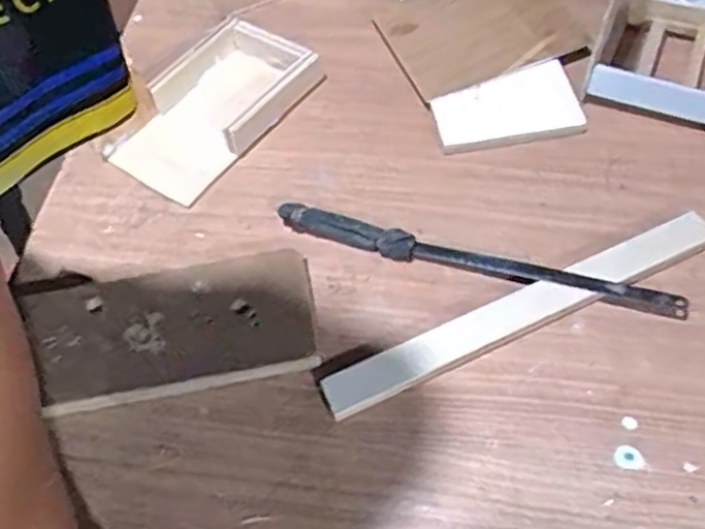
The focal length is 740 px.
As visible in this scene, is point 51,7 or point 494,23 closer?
point 51,7

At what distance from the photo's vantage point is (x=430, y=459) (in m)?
0.484

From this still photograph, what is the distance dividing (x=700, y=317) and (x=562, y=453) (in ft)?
0.486

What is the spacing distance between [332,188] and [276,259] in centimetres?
9.1

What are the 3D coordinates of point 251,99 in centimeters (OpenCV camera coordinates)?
(-9.0, -14.7, 65.7)

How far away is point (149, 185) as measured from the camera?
626 millimetres

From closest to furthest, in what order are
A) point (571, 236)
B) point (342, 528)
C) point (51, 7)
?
1. point (51, 7)
2. point (342, 528)
3. point (571, 236)

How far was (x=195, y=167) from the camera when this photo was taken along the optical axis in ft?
2.050

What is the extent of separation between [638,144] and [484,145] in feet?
0.417

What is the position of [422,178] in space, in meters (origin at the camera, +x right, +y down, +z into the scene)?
(0.058, -0.071, 0.610)

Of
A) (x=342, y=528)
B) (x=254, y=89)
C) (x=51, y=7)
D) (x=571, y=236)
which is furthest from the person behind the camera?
(x=254, y=89)

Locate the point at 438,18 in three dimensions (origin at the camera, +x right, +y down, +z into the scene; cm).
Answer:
(8.3, -23.9, 71.3)

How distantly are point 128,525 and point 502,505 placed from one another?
0.784 ft

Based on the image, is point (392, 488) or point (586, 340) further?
point (586, 340)

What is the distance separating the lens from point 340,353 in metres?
0.525

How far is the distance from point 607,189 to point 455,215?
0.127 meters

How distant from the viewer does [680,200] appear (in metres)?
0.579

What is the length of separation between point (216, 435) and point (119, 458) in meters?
0.068

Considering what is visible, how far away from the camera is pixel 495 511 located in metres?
0.464

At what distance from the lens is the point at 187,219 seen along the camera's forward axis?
1.961ft

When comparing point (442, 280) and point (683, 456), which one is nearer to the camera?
point (683, 456)

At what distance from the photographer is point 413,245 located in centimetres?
56.7

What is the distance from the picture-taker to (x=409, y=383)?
50.8 cm
